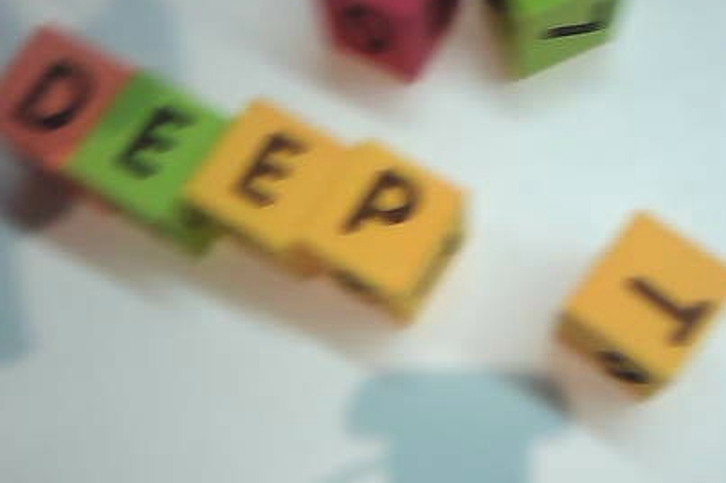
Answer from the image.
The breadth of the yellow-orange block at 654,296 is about 4.7 centimeters.
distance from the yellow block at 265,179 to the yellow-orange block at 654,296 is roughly 16.0 centimeters
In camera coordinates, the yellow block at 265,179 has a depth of 33.0 centimeters.
